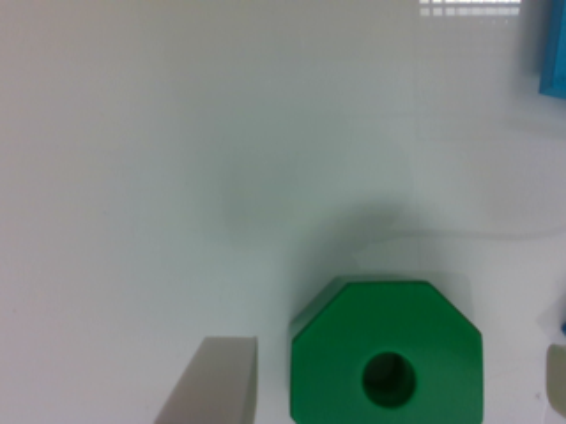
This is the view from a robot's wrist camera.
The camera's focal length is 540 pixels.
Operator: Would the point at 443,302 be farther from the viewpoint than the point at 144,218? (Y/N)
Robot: N
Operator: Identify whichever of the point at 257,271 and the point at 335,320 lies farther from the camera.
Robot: the point at 257,271
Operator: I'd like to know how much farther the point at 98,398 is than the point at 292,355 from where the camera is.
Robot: 2.6 cm
